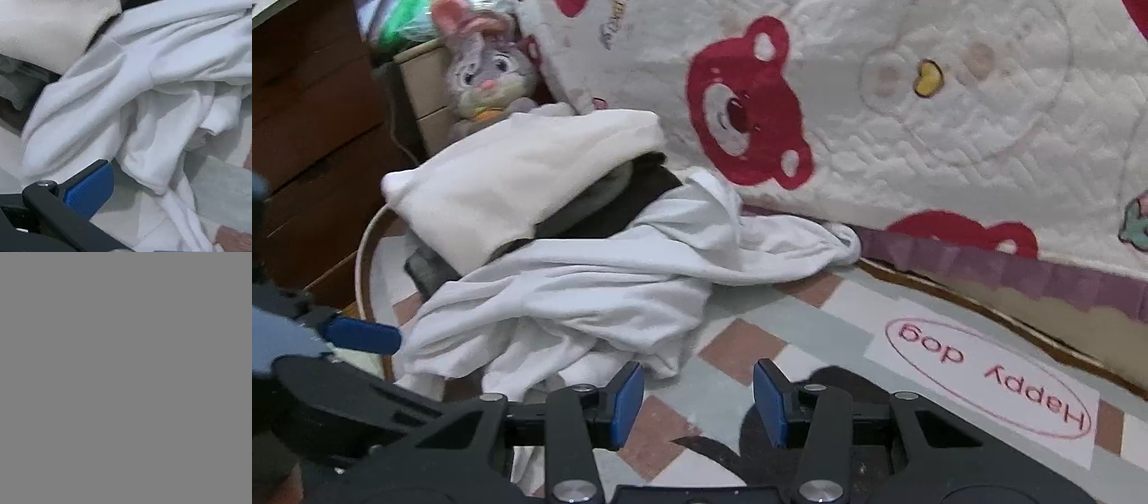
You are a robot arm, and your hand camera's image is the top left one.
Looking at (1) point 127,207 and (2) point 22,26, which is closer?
(2) point 22,26

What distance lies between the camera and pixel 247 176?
0.955 ft

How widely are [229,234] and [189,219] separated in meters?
0.039

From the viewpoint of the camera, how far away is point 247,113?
12.74 inches

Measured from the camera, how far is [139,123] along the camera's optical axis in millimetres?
305

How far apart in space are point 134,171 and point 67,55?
12.3cm

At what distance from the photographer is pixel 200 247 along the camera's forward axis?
0.273 meters

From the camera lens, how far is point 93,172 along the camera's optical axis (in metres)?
0.131

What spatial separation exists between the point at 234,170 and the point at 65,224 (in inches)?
9.84

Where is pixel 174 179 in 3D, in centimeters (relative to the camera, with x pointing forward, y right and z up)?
(31.8, 4.7, -5.3)

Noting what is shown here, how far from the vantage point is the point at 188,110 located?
11.52 inches

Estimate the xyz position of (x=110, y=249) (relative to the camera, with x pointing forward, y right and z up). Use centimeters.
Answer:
(7.1, -0.5, -2.8)

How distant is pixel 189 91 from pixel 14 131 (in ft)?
0.931

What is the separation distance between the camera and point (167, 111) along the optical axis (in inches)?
11.86

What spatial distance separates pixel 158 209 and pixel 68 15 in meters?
0.201

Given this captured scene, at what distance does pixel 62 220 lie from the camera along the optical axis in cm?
8.3

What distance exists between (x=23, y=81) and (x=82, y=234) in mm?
285

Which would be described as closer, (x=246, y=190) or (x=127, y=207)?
(x=246, y=190)

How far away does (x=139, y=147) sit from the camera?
304 millimetres

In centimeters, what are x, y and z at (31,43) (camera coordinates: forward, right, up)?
(28.2, -8.8, 7.1)
